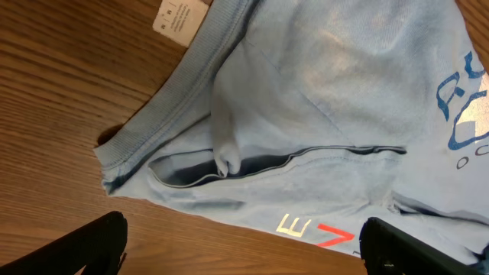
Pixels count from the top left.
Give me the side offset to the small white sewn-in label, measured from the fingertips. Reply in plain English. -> The left/right displacement of the small white sewn-in label relative to the tool tip is 3.5 cm to the left.
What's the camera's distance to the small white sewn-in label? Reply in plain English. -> Measured from the camera, the small white sewn-in label is 13.9 cm away.
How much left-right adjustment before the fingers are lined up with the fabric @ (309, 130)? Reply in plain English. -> In the left-right direction, the fabric is displaced from the claw by 4.9 cm to the right.
